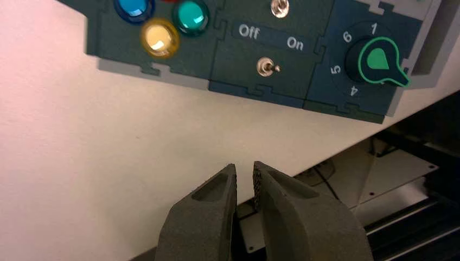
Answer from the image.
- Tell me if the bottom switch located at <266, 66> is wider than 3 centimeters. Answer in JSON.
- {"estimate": false}
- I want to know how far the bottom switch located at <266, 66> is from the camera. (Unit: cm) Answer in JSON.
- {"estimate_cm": 23.6}
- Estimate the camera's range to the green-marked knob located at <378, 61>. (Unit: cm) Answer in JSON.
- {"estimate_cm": 22.5}
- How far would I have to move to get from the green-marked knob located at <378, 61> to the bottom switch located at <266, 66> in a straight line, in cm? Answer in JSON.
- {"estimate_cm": 10.8}
